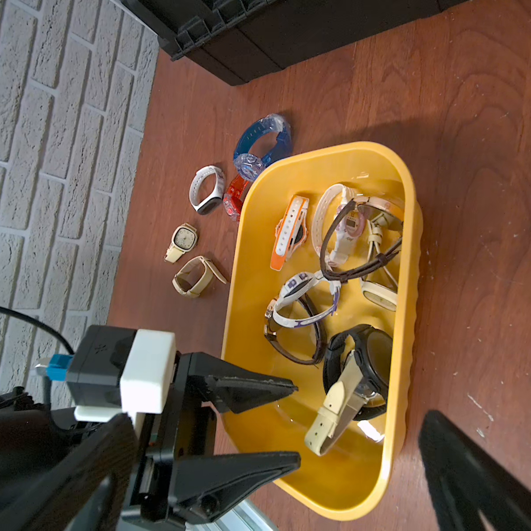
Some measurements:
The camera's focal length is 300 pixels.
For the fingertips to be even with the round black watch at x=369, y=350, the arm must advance 10.7 cm.
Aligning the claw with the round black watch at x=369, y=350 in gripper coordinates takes 6.3 cm right and 6.4 cm down.
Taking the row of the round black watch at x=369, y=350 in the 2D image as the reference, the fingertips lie below it.
